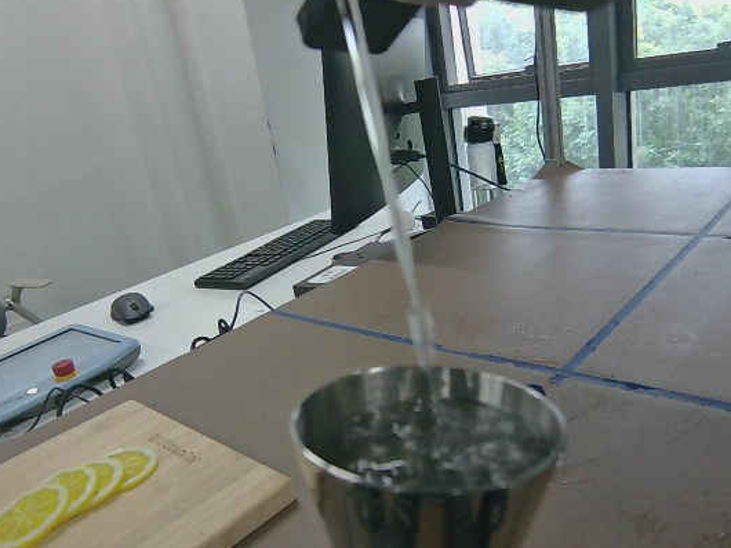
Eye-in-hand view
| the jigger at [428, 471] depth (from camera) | 0.178 m |
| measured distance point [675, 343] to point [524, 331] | 0.137 m |
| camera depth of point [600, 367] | 0.552 m |
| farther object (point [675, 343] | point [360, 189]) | Point [360, 189] |
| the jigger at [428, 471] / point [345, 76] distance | 0.851 m |
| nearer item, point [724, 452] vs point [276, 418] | Point [724, 452] |
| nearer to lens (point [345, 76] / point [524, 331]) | Point [524, 331] |
